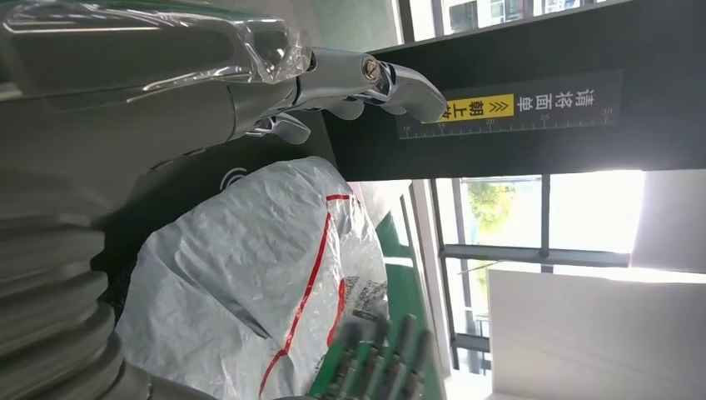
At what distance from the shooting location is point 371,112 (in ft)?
1.201
